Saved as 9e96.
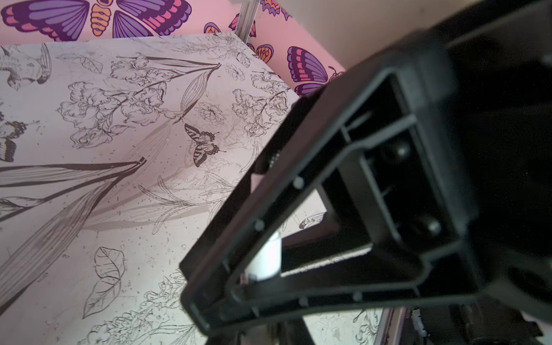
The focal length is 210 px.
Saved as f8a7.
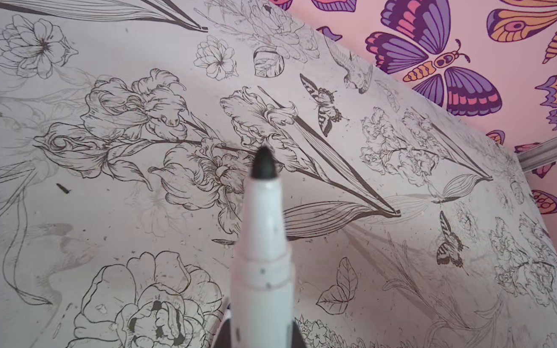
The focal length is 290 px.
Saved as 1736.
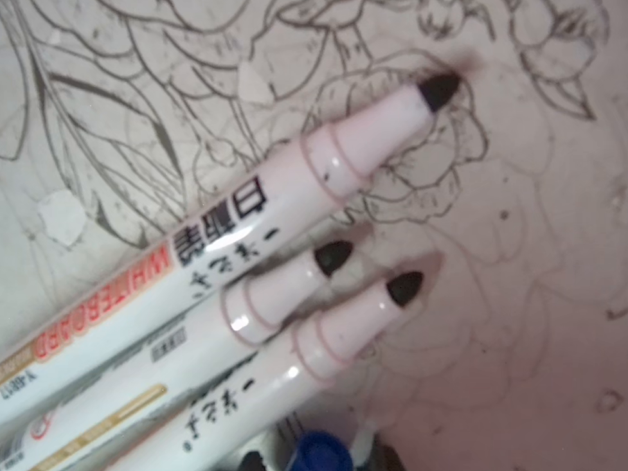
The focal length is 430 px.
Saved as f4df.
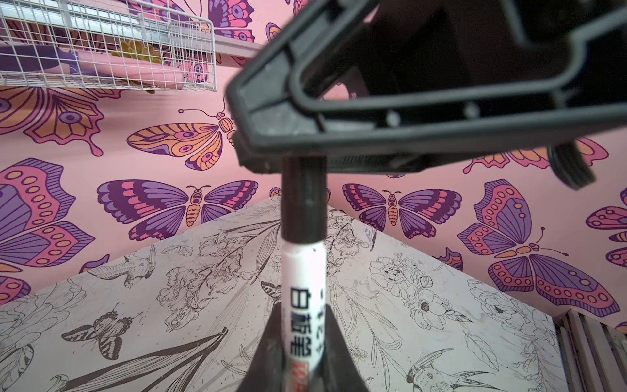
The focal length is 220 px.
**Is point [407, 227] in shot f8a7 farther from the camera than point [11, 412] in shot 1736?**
Yep

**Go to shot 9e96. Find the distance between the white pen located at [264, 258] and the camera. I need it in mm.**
67

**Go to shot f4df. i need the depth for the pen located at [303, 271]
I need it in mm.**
62

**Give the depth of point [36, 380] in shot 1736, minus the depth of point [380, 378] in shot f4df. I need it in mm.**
-221

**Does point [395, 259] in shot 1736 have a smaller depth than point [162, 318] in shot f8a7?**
Yep

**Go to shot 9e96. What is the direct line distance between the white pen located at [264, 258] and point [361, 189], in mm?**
36

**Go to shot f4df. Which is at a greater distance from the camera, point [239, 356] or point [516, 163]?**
point [516, 163]

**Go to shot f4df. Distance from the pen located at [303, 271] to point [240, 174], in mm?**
606

